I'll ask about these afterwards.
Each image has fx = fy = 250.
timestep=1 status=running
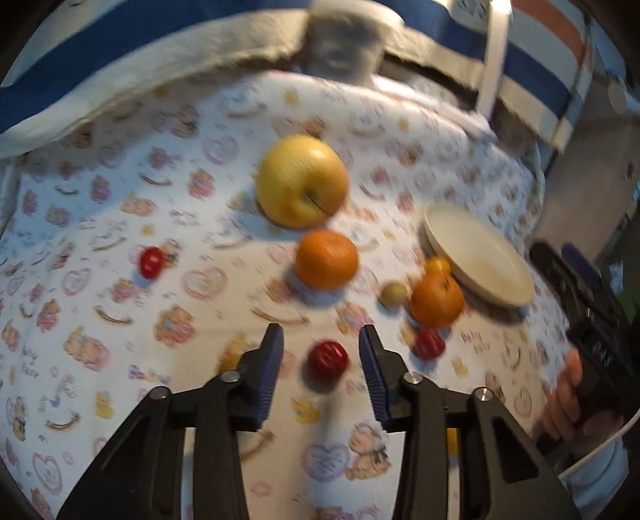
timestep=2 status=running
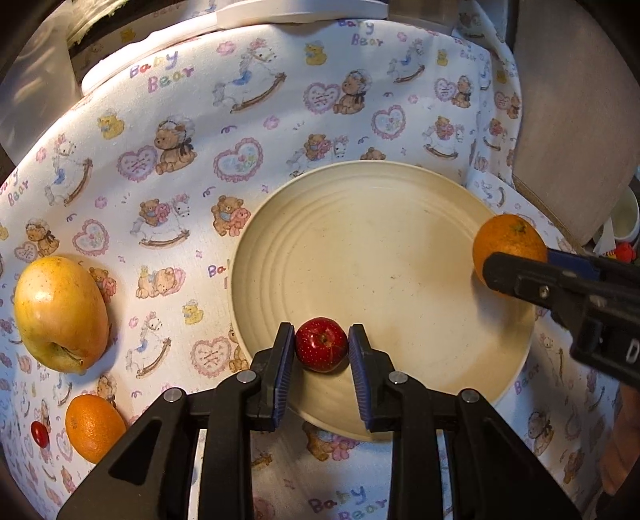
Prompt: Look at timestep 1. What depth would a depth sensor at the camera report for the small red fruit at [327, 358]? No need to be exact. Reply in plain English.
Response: The small red fruit at [327, 358] sits 135 mm from the camera.

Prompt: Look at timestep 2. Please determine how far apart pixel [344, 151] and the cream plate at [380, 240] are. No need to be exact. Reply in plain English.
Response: Pixel [344, 151] and the cream plate at [380, 240] are 84 mm apart.

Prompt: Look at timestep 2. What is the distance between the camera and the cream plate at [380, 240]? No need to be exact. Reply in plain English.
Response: Seen from the camera, the cream plate at [380, 240] lies at a depth of 167 mm.

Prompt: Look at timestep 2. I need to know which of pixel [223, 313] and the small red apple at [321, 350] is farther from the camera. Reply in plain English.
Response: Comparing how far pixel [223, 313] and the small red apple at [321, 350] are from the camera, the farther is pixel [223, 313].

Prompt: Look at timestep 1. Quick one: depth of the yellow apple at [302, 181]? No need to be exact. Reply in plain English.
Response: The estimated depth of the yellow apple at [302, 181] from the camera is 198 mm.

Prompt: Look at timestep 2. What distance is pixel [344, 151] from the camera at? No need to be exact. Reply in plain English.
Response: In camera coordinates, pixel [344, 151] has a depth of 188 mm.

